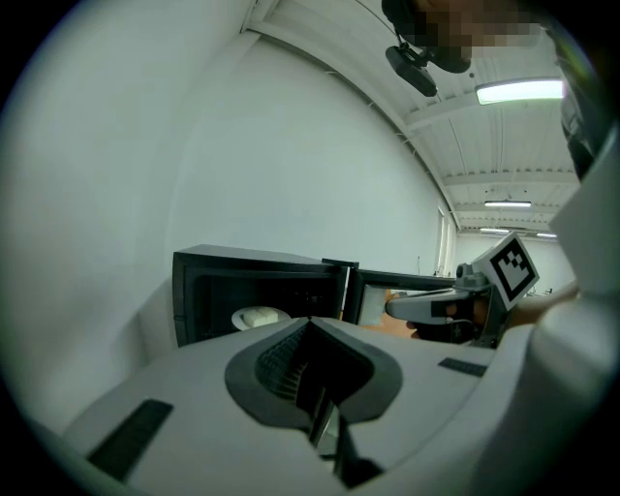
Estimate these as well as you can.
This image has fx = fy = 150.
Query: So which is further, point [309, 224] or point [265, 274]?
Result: Point [309, 224]
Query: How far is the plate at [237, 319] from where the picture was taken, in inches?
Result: 12.7 inches
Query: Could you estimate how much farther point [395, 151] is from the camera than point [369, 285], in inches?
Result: 43.6 inches
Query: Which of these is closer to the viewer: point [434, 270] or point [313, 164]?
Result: Point [313, 164]
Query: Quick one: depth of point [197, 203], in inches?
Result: 21.9 inches
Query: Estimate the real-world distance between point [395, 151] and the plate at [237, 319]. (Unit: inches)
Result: 83.8 inches
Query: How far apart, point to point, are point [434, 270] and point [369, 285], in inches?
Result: 127.9 inches
